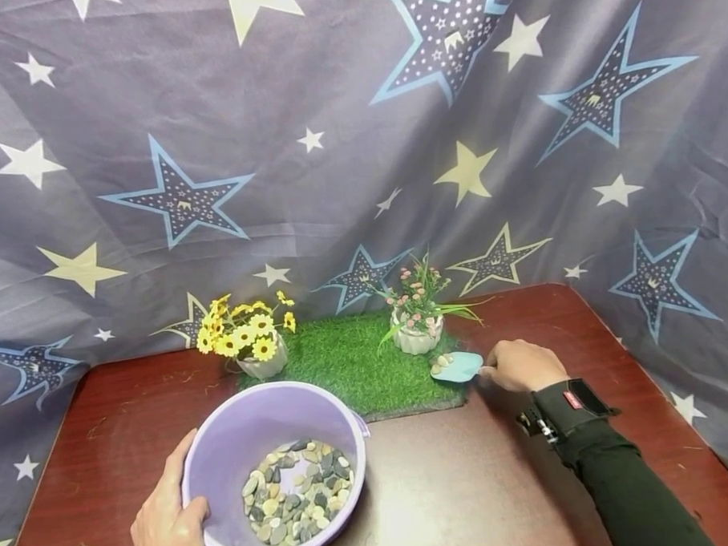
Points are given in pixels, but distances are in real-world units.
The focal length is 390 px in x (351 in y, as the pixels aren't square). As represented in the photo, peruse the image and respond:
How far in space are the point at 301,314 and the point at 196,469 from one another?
356 mm

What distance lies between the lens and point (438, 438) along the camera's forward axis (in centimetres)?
61.3

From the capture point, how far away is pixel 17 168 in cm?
42.1

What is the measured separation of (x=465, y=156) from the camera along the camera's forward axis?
1.903 feet

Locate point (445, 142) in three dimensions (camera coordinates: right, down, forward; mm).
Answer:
(110, -198, 544)

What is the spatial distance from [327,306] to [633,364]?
0.532 metres

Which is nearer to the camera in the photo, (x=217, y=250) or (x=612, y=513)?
(x=612, y=513)

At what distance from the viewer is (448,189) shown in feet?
1.981

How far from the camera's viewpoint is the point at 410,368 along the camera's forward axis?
0.695 metres

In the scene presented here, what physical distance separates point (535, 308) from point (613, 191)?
0.270m

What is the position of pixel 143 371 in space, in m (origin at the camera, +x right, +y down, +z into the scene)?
(-0.438, 0.218, 0.750)

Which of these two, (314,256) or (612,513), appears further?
(314,256)

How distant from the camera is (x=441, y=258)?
69.8 cm

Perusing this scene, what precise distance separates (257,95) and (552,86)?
13.25 inches

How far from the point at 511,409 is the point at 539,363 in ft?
0.535

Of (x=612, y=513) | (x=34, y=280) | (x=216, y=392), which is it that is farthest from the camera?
(x=216, y=392)

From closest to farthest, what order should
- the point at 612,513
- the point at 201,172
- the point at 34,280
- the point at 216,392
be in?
the point at 612,513 → the point at 201,172 → the point at 34,280 → the point at 216,392

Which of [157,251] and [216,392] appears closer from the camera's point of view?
[157,251]

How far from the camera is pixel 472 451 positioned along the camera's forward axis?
23.44 inches

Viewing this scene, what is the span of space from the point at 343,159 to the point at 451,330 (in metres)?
0.426

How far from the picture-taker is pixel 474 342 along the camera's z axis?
72.4cm

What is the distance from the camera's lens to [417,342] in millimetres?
682

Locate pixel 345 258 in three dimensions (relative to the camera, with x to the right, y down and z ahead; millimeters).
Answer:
(-31, -26, 645)
